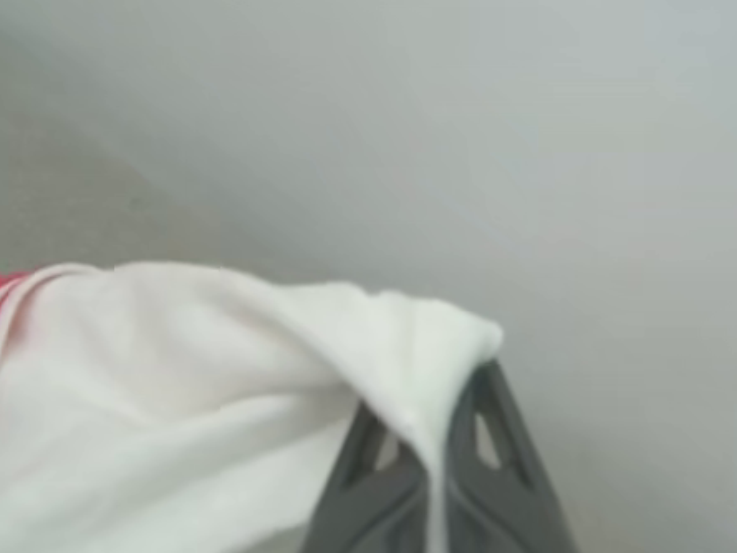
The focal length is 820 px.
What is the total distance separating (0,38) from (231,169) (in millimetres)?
289

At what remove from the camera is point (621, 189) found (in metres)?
0.561

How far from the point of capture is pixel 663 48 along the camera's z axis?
50.5cm

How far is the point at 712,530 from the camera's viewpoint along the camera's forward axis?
25.43 inches

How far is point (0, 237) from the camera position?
487 millimetres

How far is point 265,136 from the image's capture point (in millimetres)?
712

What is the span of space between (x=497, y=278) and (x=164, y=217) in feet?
0.857

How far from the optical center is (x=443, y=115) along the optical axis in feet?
2.000

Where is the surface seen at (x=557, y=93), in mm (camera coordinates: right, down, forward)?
(130, -127, 555)

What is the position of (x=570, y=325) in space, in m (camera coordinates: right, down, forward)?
(0.160, 0.038, 0.632)

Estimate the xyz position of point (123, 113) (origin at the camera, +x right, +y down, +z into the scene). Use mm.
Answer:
(-230, -155, 790)

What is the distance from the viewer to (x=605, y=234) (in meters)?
0.583

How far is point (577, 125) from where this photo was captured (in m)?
0.557

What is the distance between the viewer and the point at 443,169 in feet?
2.071

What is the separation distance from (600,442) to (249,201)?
1.244ft

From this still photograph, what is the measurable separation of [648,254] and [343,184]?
0.259 metres
